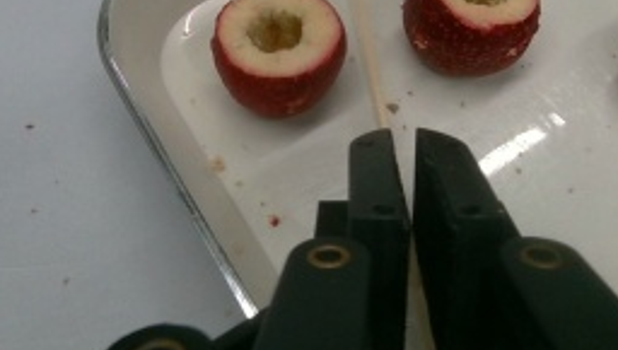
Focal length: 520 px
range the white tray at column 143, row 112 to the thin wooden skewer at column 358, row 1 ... 6.5 cm
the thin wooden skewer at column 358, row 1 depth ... 13.7 cm
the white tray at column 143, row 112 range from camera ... 10.7 cm
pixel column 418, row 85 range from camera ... 12.6 cm
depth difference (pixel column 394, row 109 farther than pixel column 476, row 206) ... 5.3 cm
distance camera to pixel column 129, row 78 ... 11.3 cm
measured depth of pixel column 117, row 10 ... 11.9 cm
